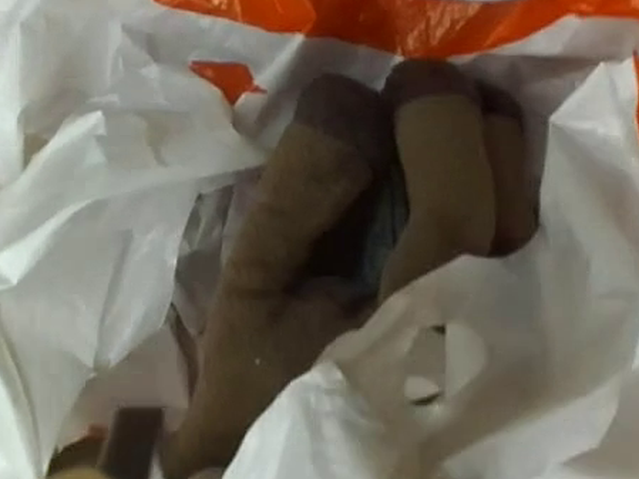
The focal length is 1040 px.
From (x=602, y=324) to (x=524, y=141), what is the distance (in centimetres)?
6.4

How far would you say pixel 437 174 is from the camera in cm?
28.9

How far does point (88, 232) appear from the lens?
1.009 feet

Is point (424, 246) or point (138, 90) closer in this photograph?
point (424, 246)

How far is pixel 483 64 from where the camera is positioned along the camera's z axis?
0.316m

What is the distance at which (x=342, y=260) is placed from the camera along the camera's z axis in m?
0.319

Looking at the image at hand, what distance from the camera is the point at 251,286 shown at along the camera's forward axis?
29.4 centimetres

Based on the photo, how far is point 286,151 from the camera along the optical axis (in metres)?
0.299

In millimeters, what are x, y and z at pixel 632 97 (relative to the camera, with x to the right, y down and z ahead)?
(80, -36, 277)

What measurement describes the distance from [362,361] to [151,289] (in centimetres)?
9.2

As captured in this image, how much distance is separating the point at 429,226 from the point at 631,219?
0.169 ft

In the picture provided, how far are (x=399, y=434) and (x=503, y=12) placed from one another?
13.1 centimetres

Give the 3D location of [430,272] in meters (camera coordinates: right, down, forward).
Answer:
(0.028, 0.009, 0.273)

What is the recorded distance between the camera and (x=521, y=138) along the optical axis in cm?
30.8

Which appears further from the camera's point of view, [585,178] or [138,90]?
[138,90]

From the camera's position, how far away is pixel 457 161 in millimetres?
290

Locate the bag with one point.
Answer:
(602, 330)
